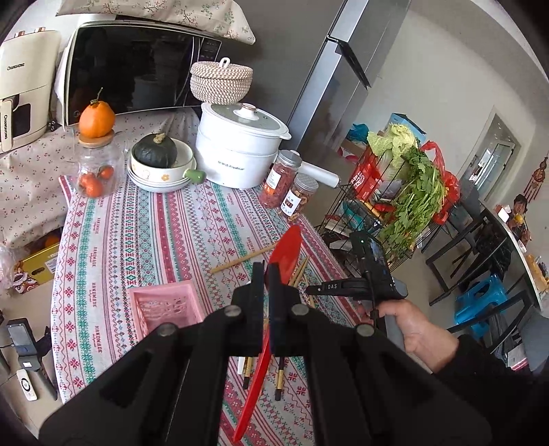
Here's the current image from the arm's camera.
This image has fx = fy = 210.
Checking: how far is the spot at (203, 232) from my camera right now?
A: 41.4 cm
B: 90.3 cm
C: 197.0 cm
A
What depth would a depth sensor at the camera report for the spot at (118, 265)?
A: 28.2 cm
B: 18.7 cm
A
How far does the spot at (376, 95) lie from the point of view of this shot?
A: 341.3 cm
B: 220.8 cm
B
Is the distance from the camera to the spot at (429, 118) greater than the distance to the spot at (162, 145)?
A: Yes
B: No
A
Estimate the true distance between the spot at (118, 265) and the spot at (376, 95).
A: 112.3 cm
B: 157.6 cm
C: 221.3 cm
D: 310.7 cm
D
